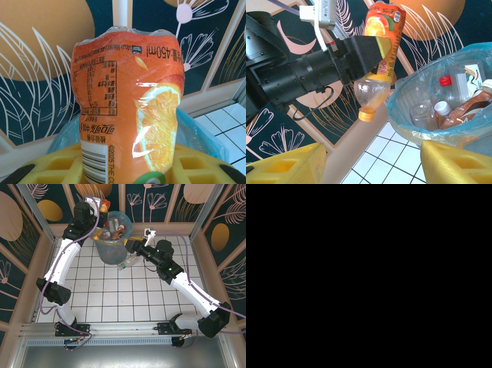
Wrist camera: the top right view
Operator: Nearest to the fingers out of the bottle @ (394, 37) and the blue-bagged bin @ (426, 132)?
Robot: The blue-bagged bin.
